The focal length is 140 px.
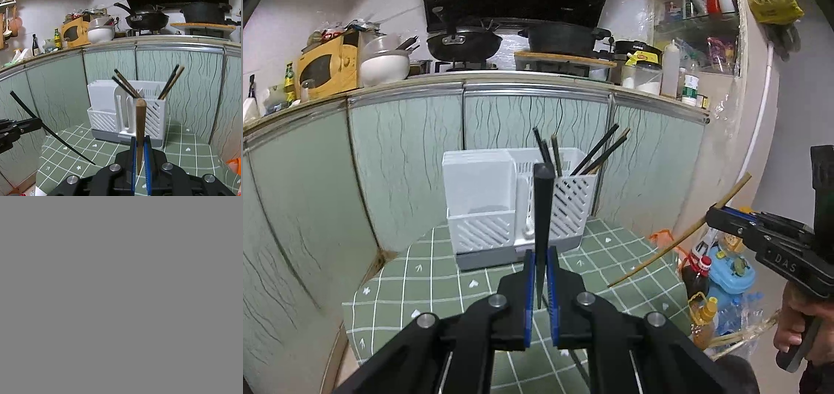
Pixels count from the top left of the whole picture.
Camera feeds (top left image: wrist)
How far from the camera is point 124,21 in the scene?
127.9 centimetres

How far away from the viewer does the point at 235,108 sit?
45.7 centimetres

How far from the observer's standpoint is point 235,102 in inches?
17.72

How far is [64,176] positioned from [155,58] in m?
0.629

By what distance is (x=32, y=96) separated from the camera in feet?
2.321

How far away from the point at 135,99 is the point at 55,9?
1495mm

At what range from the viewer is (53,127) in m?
0.856

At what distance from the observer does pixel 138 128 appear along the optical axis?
10.1cm

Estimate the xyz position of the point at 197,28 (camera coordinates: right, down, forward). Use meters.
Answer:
(0.465, -0.452, 0.682)

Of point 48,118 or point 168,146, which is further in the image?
point 48,118

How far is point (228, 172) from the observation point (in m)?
0.235

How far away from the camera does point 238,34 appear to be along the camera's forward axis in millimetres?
658

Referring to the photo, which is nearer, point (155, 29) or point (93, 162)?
point (93, 162)

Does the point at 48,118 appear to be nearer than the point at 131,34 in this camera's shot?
Yes

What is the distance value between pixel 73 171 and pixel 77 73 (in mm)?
765

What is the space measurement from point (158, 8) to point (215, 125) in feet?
2.649

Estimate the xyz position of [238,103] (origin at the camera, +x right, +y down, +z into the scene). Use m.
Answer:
(0.520, 0.015, 0.442)
